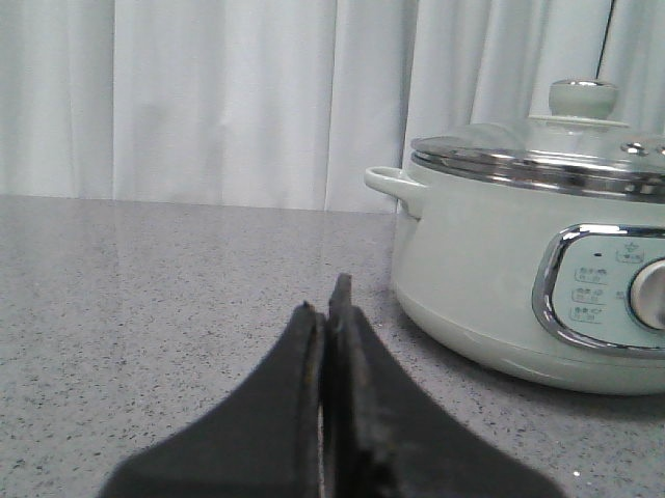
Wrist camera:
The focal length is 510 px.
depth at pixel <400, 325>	40.7 cm.
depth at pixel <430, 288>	34.6 cm.
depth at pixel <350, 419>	8.0 cm.
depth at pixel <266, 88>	73.8 cm.
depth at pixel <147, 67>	70.4 cm.
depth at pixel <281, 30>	71.7 cm.
